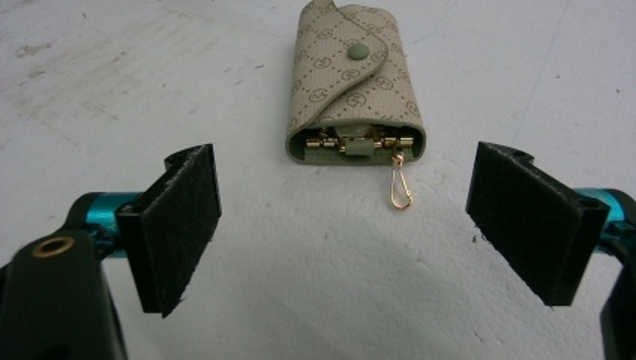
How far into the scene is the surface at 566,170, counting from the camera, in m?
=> 0.150 meters
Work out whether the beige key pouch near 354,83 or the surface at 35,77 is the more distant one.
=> the surface at 35,77
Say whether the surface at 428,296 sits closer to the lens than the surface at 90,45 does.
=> yes
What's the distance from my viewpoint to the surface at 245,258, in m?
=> 0.126 meters
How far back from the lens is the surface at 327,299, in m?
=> 0.117 meters
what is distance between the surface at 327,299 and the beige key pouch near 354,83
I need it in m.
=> 0.088 meters
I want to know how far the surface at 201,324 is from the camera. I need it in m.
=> 0.112 meters
